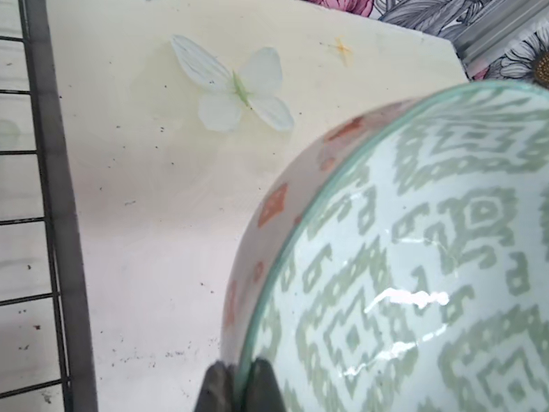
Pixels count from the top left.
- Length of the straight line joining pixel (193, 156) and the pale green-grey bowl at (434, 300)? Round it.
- 21cm
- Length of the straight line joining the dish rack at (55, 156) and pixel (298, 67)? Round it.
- 26cm
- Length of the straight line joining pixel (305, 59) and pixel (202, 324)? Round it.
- 25cm
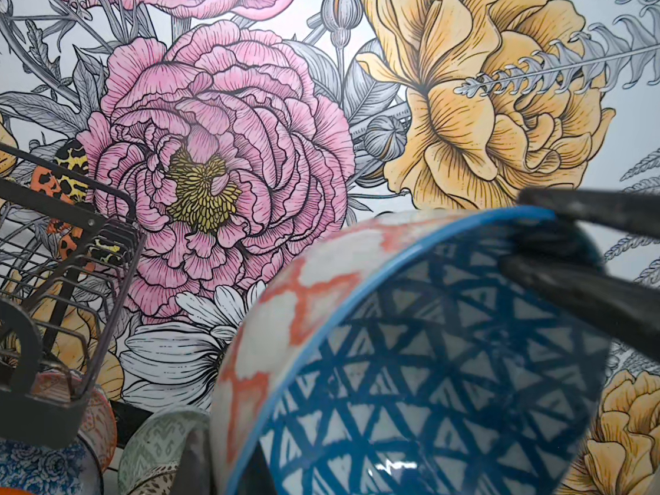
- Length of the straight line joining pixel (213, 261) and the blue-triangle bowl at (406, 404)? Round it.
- 37cm
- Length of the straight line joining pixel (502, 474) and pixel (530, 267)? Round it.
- 8cm
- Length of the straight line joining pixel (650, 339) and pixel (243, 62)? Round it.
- 45cm
